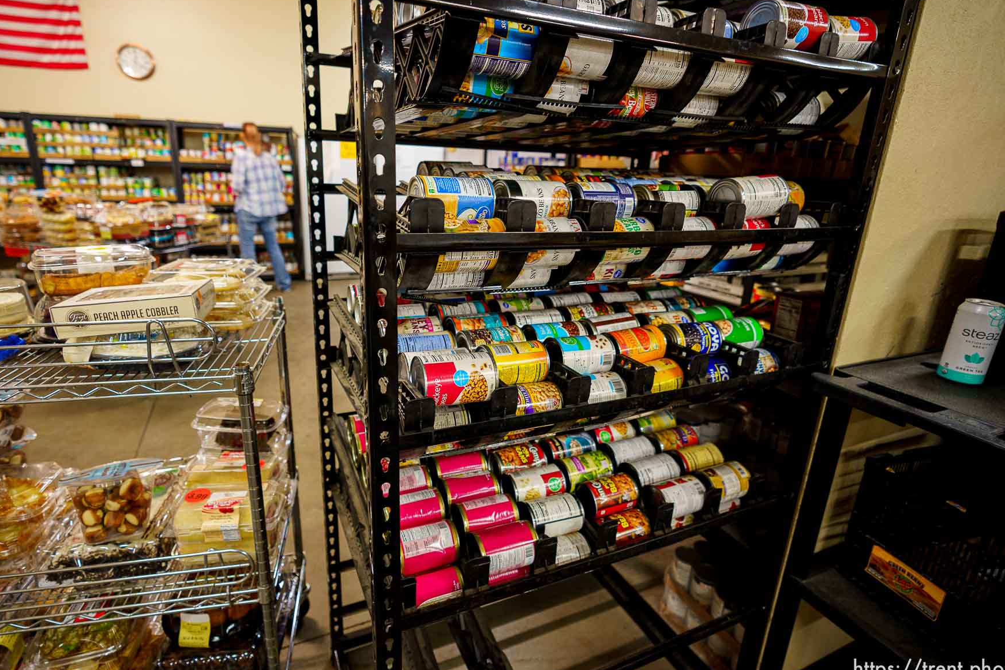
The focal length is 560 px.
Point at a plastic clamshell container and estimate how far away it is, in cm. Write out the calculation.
Pixel: (89, 267)
Edges: (29, 268), (152, 262)
Apparent span = √((152 − 29)² + (268 − 262)²) = 123 px
Physical span ≈ 24.2 cm
Depth = focal length × physical span / apparent span = 560 × 24.2 / 123 = 110.2 cm
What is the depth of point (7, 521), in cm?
105.7
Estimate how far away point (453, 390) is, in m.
0.887
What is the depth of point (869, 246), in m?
1.076
